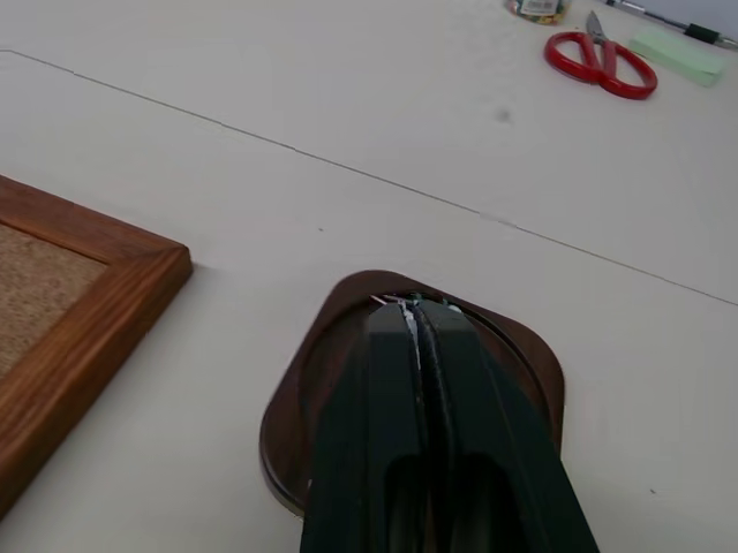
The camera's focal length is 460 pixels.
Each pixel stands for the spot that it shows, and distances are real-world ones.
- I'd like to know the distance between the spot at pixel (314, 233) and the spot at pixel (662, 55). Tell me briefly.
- About 38.3 cm, straight-line.
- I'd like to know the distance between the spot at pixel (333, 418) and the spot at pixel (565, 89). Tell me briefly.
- About 33.8 cm, straight-line.
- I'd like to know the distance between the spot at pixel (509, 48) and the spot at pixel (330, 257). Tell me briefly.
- About 26.9 cm, straight-line.
